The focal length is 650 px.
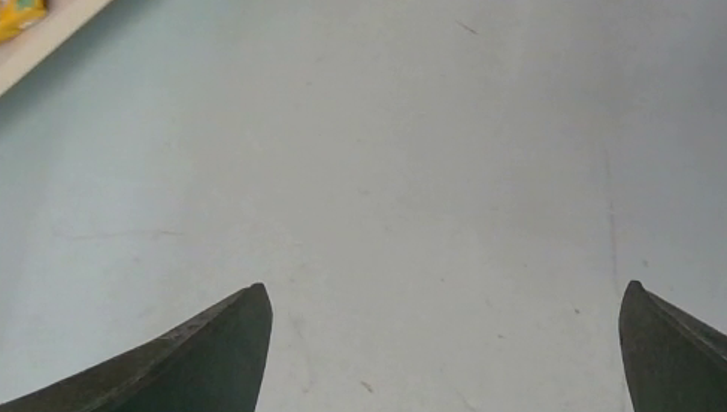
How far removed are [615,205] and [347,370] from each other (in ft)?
0.487

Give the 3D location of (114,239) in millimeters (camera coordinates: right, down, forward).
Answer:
(-164, 23, 452)

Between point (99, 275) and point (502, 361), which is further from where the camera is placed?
point (99, 275)

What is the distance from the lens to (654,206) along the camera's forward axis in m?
0.245

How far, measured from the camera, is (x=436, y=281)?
0.971 ft

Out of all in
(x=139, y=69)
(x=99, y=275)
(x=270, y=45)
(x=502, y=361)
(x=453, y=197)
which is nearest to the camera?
(x=502, y=361)

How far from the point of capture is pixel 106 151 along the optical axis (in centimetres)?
48.6

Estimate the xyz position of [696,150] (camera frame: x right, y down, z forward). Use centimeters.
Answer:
(13.2, -2.3, 24.2)

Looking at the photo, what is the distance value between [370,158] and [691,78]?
0.525 ft

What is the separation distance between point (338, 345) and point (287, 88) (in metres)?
0.160

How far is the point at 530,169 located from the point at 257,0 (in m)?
0.237

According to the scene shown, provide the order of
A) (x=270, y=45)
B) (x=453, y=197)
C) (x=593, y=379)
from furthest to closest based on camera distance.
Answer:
(x=270, y=45)
(x=453, y=197)
(x=593, y=379)

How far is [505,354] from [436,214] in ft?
0.248

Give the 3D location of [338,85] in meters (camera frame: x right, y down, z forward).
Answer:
(-0.013, -0.067, 0.369)

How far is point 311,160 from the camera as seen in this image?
0.364 metres

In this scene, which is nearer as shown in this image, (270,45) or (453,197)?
(453,197)

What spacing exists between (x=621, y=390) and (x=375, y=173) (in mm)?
162

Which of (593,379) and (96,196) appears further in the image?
(96,196)

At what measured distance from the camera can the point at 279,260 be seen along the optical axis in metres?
0.358

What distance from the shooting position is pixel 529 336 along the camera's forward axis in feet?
0.860

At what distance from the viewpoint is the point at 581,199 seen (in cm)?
26.5

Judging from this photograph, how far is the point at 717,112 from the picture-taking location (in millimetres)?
240

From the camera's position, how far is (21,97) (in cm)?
58.4
